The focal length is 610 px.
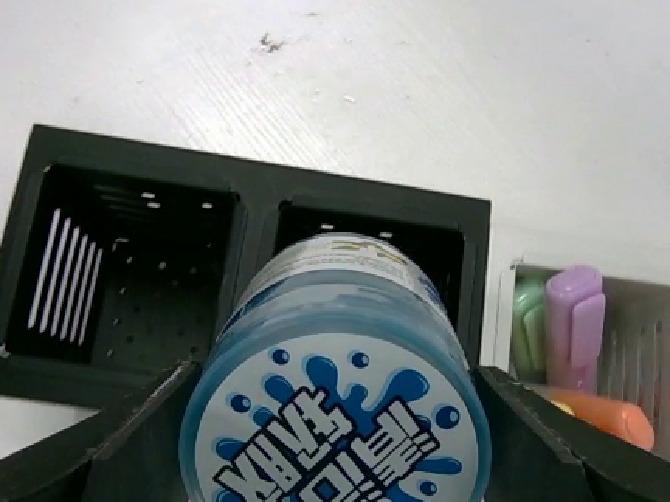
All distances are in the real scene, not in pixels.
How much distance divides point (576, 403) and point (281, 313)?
17.9cm

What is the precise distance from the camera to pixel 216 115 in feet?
1.278

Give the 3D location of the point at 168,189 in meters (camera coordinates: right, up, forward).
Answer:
(-0.068, 0.025, 0.251)

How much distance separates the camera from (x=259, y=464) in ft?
0.374

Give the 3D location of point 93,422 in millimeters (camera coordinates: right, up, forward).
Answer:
(-41, -29, 101)

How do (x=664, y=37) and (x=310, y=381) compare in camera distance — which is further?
(x=664, y=37)

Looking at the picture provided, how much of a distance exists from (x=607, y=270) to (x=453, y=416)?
16.7cm

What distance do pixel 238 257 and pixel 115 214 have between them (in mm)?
89

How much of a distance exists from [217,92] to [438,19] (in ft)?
0.515

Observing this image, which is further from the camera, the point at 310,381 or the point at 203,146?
the point at 203,146

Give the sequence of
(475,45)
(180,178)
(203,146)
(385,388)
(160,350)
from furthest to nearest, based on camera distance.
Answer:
(475,45) > (203,146) > (160,350) > (180,178) > (385,388)

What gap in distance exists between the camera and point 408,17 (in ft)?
1.380

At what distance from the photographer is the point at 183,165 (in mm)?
247

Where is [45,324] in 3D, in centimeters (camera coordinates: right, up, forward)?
(-12.2, -3.1, 25.5)

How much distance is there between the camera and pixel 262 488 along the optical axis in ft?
0.379

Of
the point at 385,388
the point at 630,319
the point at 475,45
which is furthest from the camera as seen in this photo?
the point at 475,45

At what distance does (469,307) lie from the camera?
0.791ft

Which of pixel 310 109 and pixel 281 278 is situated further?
pixel 310 109

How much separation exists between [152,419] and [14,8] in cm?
38.1

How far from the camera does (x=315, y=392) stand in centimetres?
11.0

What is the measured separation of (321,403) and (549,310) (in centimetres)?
16.0

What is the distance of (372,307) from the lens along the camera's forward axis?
4.45 inches

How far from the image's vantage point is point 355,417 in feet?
0.364
